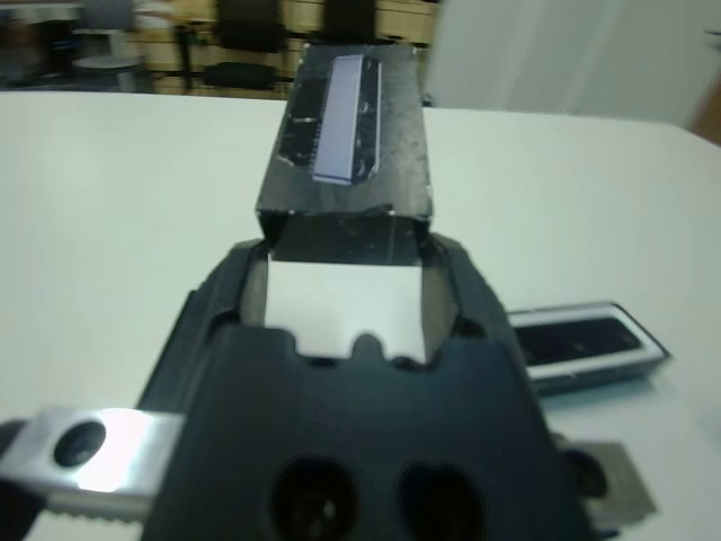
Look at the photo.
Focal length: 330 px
Operator: Note to self: check how much farther the point at (x=153, y=118) is from the camera than the point at (x=65, y=450). Measure in centimetres. Return JSON.
Robot: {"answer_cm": 49.1}
Operator: Depth to the point at (x=546, y=121), please. Measure in centimetres. Return JSON.
Robot: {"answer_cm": 66.2}
Operator: How far from the camera would you say the point at (x=571, y=428) is? Measure in centimetres. Return JSON.
Robot: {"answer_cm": 19.3}
